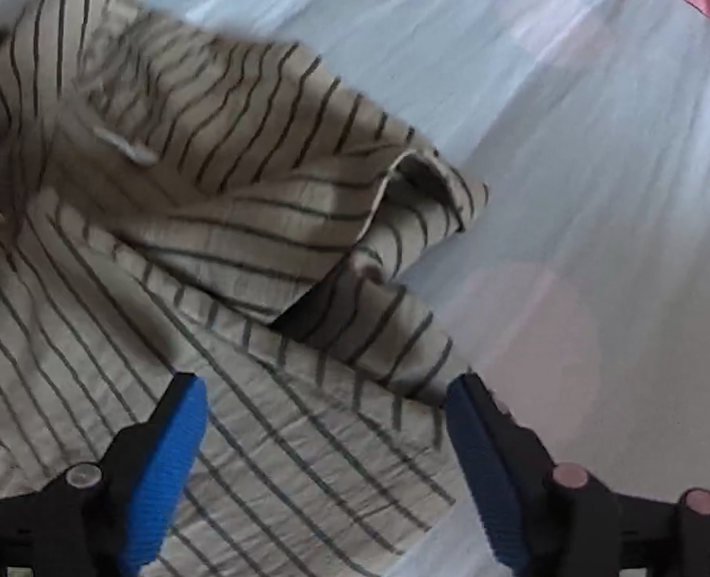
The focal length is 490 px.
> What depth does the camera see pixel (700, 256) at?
Around 20 centimetres.
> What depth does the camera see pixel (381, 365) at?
Around 16 centimetres.
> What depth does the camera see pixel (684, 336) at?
Around 19 centimetres.
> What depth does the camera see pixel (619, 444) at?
Around 18 centimetres.
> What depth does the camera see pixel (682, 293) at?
Around 20 centimetres.
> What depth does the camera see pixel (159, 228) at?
Around 16 centimetres.
